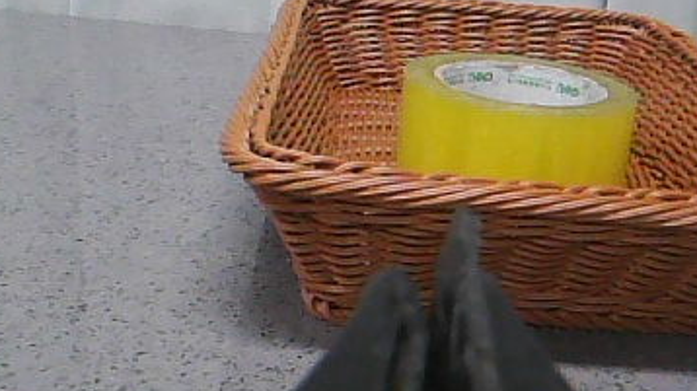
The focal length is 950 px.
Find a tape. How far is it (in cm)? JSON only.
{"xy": [481, 115], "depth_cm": 40.3}
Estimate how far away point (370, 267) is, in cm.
33.0
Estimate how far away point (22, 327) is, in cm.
32.5
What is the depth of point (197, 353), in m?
0.320
